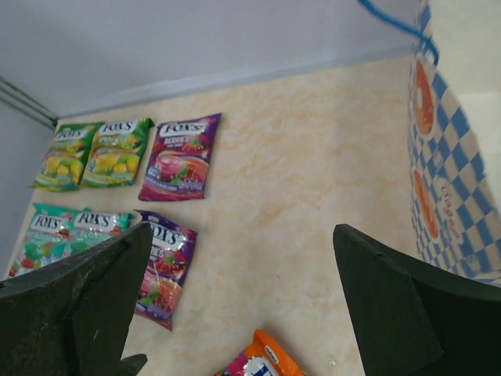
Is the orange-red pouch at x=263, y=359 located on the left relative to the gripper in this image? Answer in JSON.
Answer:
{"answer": false}
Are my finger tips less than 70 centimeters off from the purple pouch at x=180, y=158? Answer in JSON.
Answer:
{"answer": true}
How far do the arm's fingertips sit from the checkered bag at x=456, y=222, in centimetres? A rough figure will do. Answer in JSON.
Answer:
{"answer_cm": 12}
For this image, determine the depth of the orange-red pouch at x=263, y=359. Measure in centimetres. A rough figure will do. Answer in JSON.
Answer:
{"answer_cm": 37}
